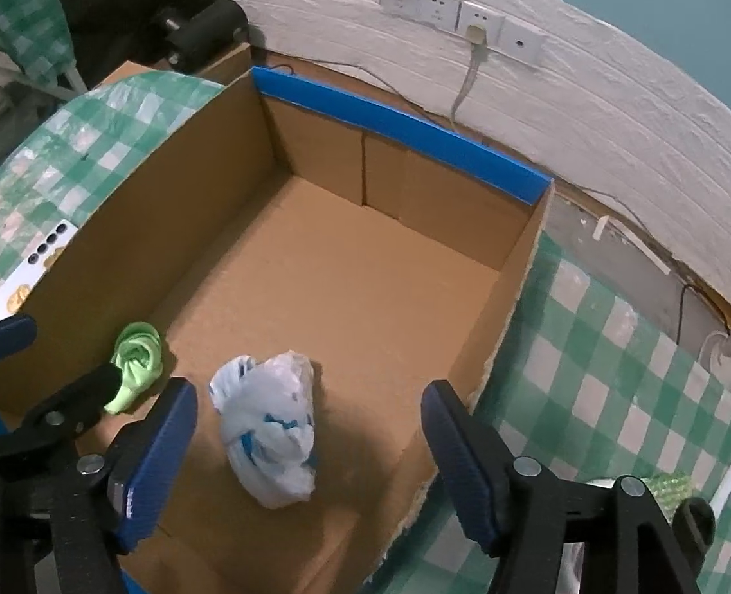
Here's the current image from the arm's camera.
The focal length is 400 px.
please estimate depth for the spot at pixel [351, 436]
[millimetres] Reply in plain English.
From the lens, the spot at pixel [351, 436] is about 252 millimeters away.
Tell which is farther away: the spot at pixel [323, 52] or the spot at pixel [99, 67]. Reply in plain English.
Of the spot at pixel [323, 52] and the spot at pixel [99, 67], the one with the larger depth is the spot at pixel [323, 52].
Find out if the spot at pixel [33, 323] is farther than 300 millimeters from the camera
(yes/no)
no
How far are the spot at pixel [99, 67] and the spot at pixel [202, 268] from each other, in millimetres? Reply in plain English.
Measured in 3D, the distance from the spot at pixel [99, 67] to the spot at pixel [202, 268] is 791 millimeters.
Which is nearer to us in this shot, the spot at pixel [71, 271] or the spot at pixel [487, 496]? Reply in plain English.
Out of the spot at pixel [71, 271] and the spot at pixel [487, 496], closest to the camera is the spot at pixel [487, 496].
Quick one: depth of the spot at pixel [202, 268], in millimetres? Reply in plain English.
The depth of the spot at pixel [202, 268] is 298 millimeters.
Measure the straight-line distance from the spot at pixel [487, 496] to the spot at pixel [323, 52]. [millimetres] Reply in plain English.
distance from the spot at pixel [487, 496] to the spot at pixel [323, 52] is roughly 1023 millimeters
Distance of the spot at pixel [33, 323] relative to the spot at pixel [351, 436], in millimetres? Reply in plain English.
The actual distance between the spot at pixel [351, 436] and the spot at pixel [33, 323] is close to 203 millimeters.
